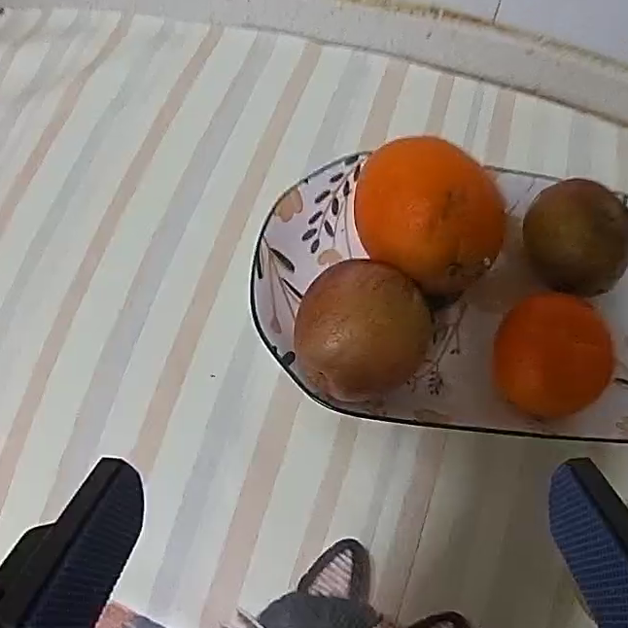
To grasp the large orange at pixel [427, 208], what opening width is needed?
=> Around 7.8 cm across.
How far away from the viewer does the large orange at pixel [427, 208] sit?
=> Roughly 27.1 cm from the viewpoint.
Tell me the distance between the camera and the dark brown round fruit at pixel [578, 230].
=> Looks like 28.8 cm.
